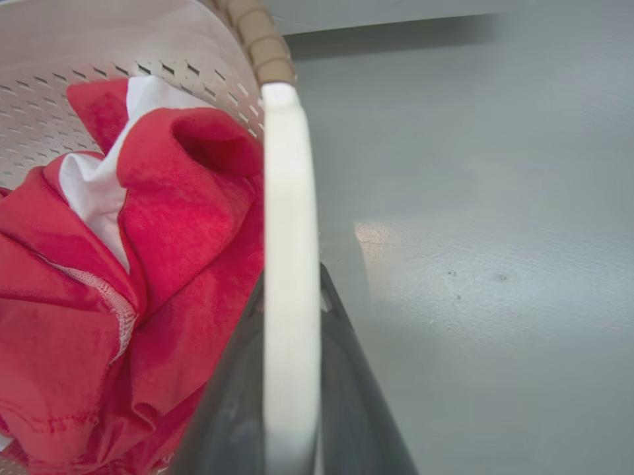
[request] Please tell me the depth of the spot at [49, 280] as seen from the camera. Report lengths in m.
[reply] 0.144 meters.
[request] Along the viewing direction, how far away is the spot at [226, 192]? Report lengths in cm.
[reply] 16.1 centimeters.
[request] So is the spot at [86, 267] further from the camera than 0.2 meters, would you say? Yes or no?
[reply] No.
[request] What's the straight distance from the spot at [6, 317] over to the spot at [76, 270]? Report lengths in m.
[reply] 0.033 meters.
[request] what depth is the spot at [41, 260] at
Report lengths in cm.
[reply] 14.9 centimeters.
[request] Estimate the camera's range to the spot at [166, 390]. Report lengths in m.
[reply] 0.146 meters.
